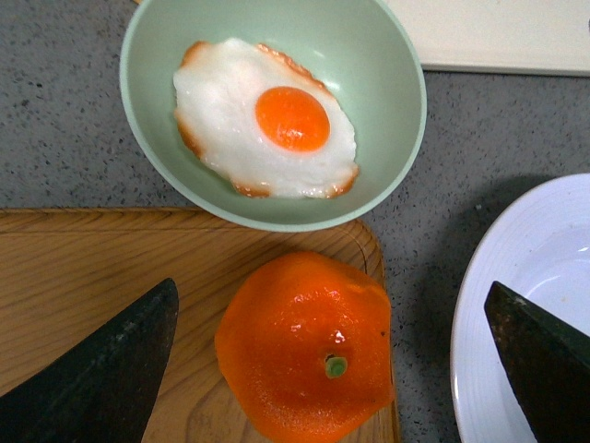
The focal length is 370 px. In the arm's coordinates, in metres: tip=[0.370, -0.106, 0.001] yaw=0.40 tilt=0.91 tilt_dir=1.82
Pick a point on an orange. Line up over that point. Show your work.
Orange: pixel (310, 347)
Going straight down, the gripper lands at: (305, 309)
Gap right in the picture ~ 0.002 m
Gap up in the picture ~ -0.013 m
Picture right, in the arm's axes = (cos(yaw), sin(yaw)) = (cos(0.40), sin(0.40)) = (0.921, 0.389)
Picture up, in the arm's axes = (-sin(yaw), cos(yaw)) = (-0.389, 0.921)
Move = gap right * picture right + gap up * picture up = 0.002 * (0.921, 0.389) + (-0.013) * (-0.389, 0.921) = (0.007, -0.011) m
Goal = tip + move = (0.370, -0.106) + (0.007, -0.011) = (0.377, -0.117) m
Length of the move = sqrt(0.007**2 + (-0.011)**2) = 0.013 m
Lined up before the move (within 0.02 m)? 0.013 < 0.02, so yes
